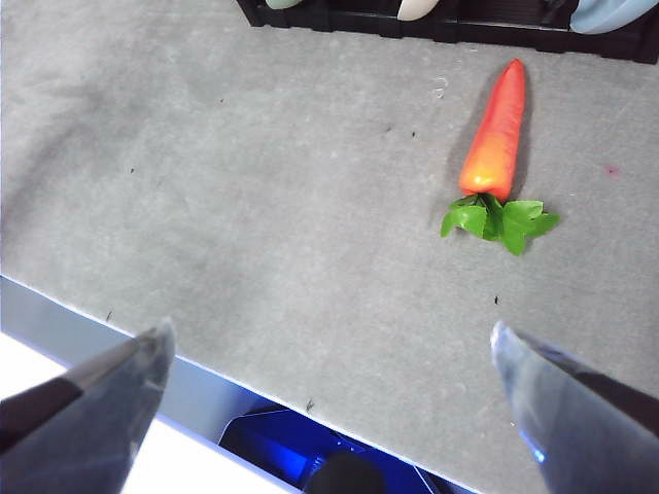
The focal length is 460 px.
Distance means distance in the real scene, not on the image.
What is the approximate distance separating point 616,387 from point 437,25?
1.354ft

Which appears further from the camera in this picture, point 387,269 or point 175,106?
point 175,106

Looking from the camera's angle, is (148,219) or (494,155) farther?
(148,219)

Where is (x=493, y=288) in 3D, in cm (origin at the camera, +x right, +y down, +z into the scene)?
(11.9, 3.3, 35.4)

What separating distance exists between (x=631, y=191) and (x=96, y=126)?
0.548 meters

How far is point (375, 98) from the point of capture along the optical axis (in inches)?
17.57

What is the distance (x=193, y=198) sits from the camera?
0.466m

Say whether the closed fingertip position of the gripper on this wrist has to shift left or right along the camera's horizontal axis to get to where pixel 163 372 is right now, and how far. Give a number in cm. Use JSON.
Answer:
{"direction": "left", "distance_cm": 4.5}

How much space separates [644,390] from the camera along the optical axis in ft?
0.997

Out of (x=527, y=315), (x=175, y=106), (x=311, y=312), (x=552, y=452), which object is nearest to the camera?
(x=552, y=452)

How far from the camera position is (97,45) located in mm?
599

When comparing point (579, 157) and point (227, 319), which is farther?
point (227, 319)

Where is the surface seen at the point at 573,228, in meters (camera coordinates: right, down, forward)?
(0.178, -0.013, 0.352)

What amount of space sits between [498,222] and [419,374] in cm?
12.7

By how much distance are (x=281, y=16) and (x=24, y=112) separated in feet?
1.183

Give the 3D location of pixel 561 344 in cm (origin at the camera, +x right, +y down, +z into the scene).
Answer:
(15.7, 6.9, 32.7)

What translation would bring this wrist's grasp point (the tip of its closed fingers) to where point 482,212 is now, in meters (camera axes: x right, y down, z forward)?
(0.101, -0.049, 0.192)

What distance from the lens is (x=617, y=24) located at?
336 mm

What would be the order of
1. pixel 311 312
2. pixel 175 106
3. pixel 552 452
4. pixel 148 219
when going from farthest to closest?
pixel 175 106 → pixel 148 219 → pixel 311 312 → pixel 552 452

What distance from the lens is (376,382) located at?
1.163 feet

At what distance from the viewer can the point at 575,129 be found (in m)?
0.379

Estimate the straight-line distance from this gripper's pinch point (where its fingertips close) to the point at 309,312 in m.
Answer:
0.259

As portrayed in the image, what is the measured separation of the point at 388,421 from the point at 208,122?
0.350 m

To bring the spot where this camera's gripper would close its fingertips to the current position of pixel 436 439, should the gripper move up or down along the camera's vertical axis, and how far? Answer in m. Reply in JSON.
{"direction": "down", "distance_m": 0.111}

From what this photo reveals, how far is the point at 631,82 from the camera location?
37.9 centimetres

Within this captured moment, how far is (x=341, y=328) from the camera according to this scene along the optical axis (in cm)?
37.7

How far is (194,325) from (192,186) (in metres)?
0.144
